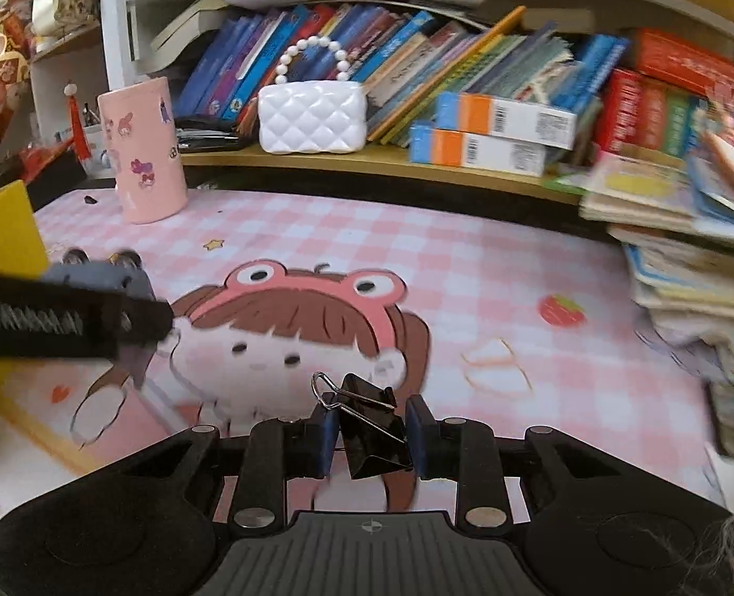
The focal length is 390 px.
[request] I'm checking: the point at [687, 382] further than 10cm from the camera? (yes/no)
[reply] Yes.
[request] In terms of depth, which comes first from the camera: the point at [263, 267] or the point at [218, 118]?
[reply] point at [263, 267]
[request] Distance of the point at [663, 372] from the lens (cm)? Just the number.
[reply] 20.8
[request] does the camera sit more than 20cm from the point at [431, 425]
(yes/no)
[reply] No.
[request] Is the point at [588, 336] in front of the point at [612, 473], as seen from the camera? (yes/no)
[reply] No.
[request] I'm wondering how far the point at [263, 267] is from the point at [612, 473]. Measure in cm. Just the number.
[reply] 29.0
